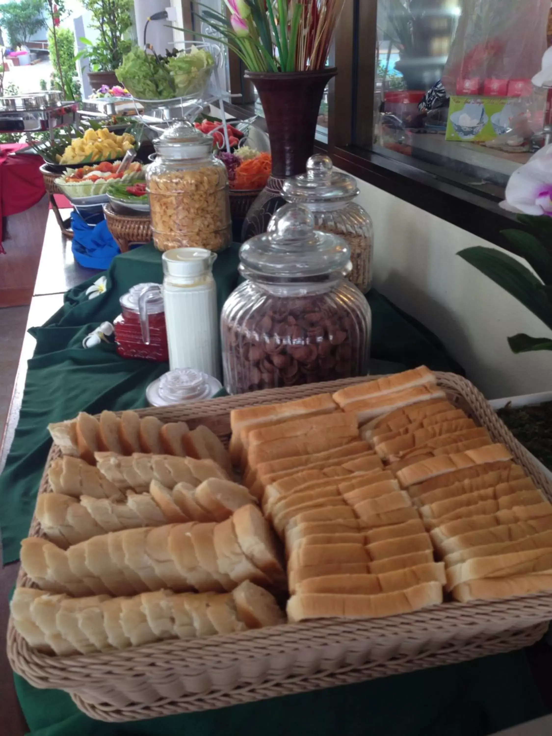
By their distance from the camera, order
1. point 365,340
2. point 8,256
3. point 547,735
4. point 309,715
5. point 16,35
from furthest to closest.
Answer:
point 16,35, point 8,256, point 365,340, point 309,715, point 547,735

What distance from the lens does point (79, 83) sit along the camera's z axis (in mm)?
6039

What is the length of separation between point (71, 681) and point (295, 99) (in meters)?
0.96

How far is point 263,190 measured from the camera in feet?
3.97

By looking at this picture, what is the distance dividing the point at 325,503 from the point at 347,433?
0.11 m

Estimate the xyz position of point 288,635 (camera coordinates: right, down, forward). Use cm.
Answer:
(1, 18, 41)

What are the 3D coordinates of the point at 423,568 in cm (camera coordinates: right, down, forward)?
(11, 15, 44)

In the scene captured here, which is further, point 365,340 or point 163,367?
point 163,367

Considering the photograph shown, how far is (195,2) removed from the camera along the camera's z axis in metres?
1.28

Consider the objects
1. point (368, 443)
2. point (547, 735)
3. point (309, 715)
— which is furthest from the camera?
point (368, 443)

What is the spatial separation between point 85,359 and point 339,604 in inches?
32.0

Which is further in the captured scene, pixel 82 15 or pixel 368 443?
pixel 82 15

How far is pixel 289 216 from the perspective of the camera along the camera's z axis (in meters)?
0.73

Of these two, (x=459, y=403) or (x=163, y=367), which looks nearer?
(x=459, y=403)

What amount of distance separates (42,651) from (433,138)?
1.16m

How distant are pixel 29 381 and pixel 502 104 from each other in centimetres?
98

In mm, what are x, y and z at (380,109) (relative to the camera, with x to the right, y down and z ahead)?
(242, -601, 1402)

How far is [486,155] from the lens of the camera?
107cm

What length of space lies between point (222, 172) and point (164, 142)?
12 centimetres

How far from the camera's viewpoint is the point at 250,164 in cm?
140

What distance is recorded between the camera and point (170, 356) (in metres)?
0.97

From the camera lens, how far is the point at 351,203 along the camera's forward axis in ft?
3.39

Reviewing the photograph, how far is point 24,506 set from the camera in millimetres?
787
